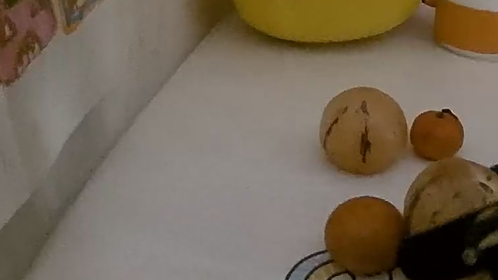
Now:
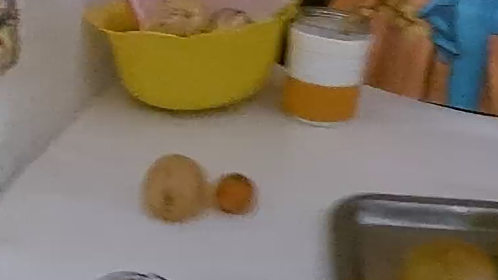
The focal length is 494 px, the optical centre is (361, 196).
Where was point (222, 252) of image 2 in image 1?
hidden
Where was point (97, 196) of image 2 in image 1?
[249, 149]
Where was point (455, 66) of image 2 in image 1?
out of view
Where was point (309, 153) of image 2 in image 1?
[488, 88]
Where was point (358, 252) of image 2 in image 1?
out of view
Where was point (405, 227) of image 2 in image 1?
out of view
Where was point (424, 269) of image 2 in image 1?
out of view
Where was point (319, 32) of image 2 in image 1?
out of view
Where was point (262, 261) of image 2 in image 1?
out of view
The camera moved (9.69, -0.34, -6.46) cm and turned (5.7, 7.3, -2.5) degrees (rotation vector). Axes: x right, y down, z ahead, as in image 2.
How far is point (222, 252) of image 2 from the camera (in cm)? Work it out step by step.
Same point in image 1: hidden, so can't triangulate
Estimated depth ≈ 29.9 cm
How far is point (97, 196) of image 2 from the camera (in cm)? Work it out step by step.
Same point in image 1: (249, 149)
Lens distortion: too large to triangulate
Estimated depth ≈ 32.1 cm
